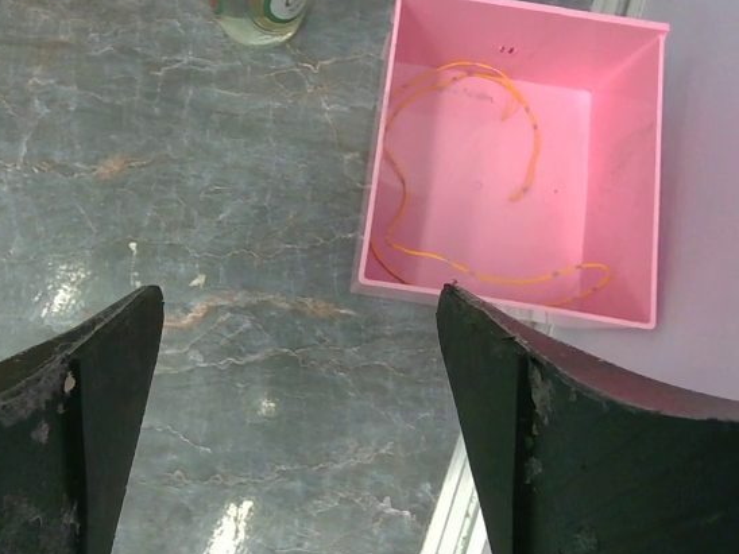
- left or right of the jaws: the pink tray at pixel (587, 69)
- Looks like right.
- What's the remaining forward stroke to the pink tray in cm?
- That'd be 21.0 cm.
